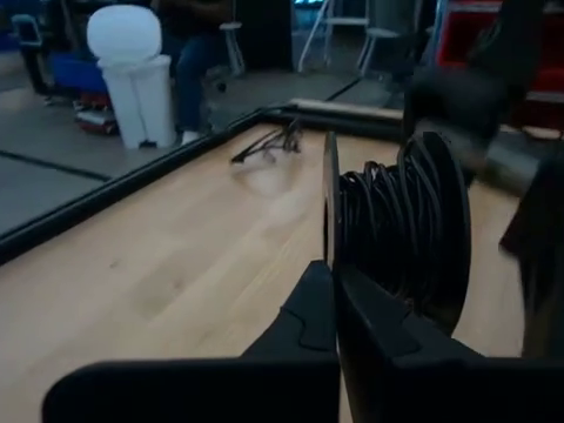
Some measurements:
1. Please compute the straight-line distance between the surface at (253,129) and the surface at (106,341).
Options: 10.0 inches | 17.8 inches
17.8 inches
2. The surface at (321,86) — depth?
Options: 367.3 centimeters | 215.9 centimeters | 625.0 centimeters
367.3 centimeters
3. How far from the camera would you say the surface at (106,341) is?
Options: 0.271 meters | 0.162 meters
0.271 meters
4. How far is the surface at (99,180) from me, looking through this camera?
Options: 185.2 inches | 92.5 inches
92.5 inches
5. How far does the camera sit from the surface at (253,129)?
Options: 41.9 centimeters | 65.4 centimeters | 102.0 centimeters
65.4 centimeters
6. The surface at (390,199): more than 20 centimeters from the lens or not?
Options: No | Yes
No
